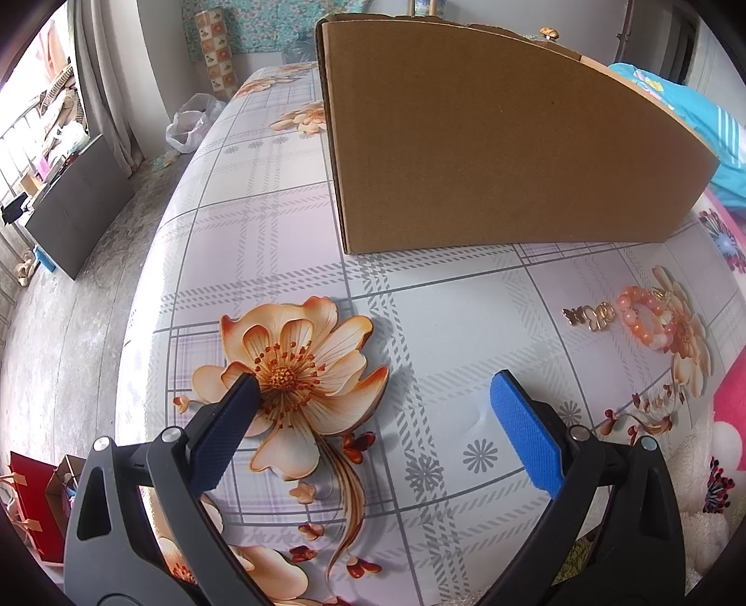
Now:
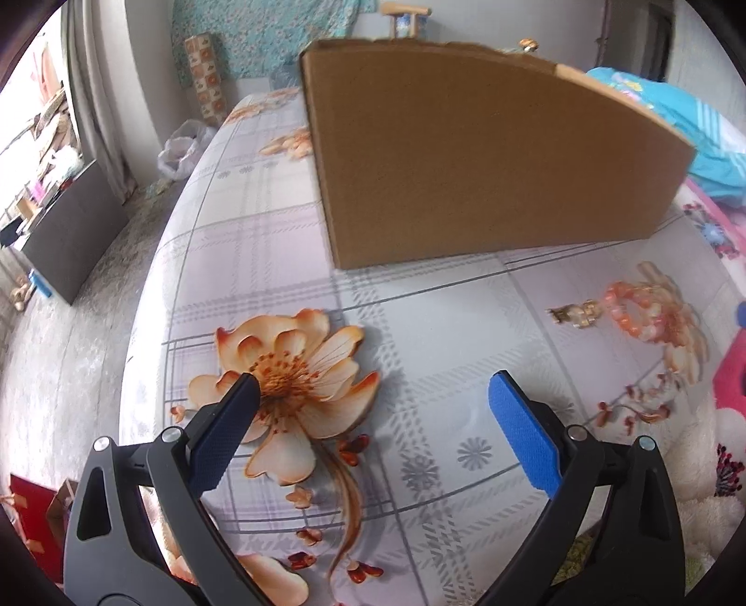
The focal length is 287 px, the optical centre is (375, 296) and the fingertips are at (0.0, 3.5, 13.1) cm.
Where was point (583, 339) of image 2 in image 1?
[595, 343]
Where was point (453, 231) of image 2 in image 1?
[472, 221]
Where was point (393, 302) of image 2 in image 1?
[404, 293]
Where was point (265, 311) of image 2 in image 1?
[272, 299]
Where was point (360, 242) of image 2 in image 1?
[372, 227]
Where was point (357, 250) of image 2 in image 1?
[370, 235]
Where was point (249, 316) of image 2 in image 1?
[255, 304]
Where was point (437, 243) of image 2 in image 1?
[453, 231]
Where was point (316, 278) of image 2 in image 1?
[326, 263]
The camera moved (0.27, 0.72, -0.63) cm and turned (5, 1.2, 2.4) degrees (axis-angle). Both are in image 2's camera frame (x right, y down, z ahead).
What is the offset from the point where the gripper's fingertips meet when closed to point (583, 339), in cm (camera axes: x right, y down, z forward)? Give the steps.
Same point in image 1: (595, 343)
Lens distortion: noticeable, but triangulation still works here
With the camera's turn undone = (595, 343) rotated by (-5, -1.2, -2.4) degrees = (591, 359)
Shift in y = 359 − 339 = 20 px
Pixels from centre = 359 − 296 = 63 px
Depth = (focal length × move down − pixels from centre × move ahead) / shift = (287 × 0.72 − 63 × (-0.63)) / 20 = (206.64 − (-39.69)) / 20 = 246.33 / 20 = 12.3 cm
Right of the camera ≈ 11.2 cm
Down from the camera ≈ 2.3 cm
From the fingertips = (right, down, depth) − fingertips = (11.2, 2.3, 12.3) − (0.0, 3.5, 13.1) = (11.2, -1.2, -0.8) cm
Between the fingers? no
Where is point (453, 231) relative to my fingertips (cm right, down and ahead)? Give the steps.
Same point in image 1: (472, 221)
Lens distortion: too large to triangulate
Estimated depth ≈ 14.5 cm
Right of the camera ≈ 4.2 cm
Down from the camera ≈ -3.4 cm
From the fingertips = (right, down, depth) − fingertips = (4.2, -3.4, 14.5) − (0.0, 3.5, 13.1) = (4.2, -6.9, 1.4) cm
Between the fingers? no
